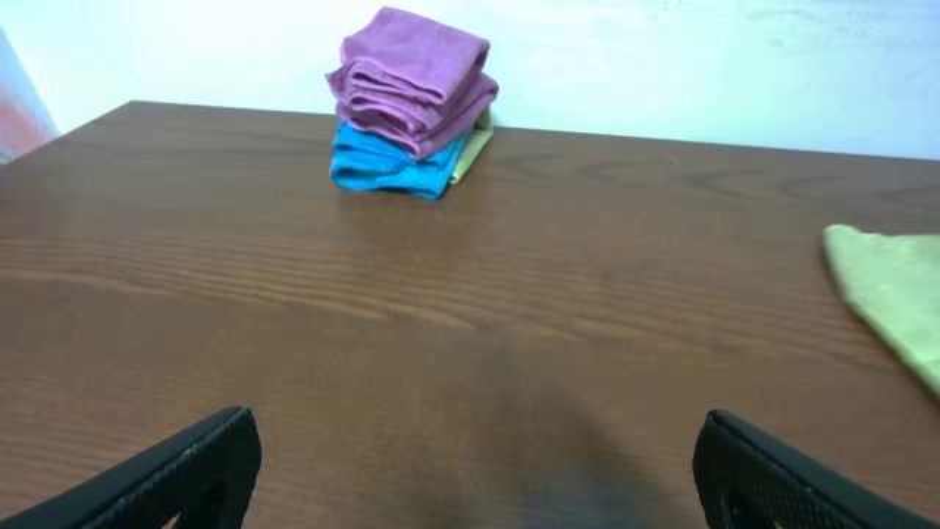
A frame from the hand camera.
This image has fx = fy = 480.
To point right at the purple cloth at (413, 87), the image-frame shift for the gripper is up.
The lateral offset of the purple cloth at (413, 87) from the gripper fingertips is 5.1cm left.
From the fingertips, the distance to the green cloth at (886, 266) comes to 44.3cm.
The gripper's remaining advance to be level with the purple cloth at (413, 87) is 35.8cm.
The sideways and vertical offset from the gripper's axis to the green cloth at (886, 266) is 33.5cm right and 9.7cm down.
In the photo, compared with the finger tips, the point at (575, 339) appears higher.
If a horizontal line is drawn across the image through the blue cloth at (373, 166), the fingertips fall below it.
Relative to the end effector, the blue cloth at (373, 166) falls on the left.
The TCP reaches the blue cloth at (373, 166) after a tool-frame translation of 9.5cm left, 4.3cm down and 37.6cm forward.
